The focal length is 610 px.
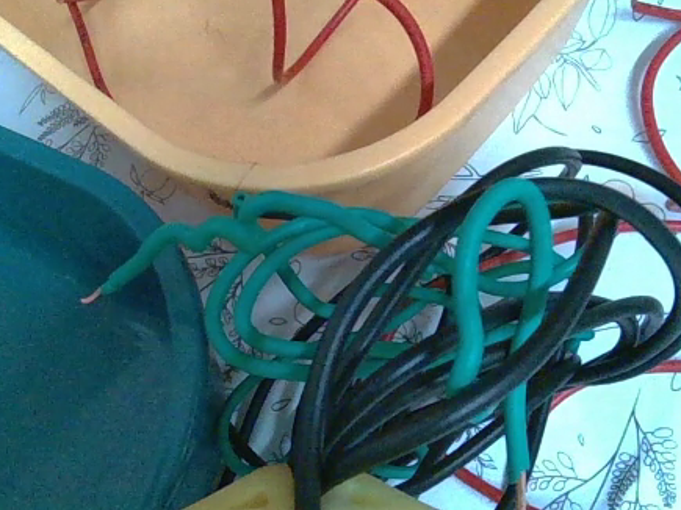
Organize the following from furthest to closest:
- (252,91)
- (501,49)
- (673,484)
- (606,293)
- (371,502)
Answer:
(252,91) > (606,293) > (673,484) > (501,49) > (371,502)

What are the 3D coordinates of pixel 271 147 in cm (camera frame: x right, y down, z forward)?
(-2.2, -3.4, 19.5)

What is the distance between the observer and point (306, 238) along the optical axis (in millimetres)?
103

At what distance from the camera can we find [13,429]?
0.16 metres

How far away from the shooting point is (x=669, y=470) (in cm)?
15.2

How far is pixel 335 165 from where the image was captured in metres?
0.12

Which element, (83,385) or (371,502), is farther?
(83,385)

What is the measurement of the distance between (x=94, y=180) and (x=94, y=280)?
0.07 metres

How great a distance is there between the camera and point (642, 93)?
0.632 feet

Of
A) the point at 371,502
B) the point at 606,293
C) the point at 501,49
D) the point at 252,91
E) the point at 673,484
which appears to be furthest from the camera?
the point at 252,91

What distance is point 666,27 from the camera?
20.4cm

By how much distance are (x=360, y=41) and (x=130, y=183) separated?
0.295 feet

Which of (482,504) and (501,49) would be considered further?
(482,504)

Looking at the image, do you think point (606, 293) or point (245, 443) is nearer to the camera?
point (245, 443)

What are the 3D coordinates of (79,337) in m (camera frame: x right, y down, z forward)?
(-0.077, 0.024, 0.173)

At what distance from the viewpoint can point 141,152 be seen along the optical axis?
4.80 inches

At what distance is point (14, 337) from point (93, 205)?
0.08 metres

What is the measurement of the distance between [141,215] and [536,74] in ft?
0.41

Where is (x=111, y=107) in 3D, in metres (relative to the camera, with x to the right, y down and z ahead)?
(-0.048, -0.031, 0.127)

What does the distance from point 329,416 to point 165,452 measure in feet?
0.12

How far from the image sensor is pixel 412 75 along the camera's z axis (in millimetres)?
201

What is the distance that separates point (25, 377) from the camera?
16.9 centimetres

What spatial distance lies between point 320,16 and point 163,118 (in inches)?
2.53
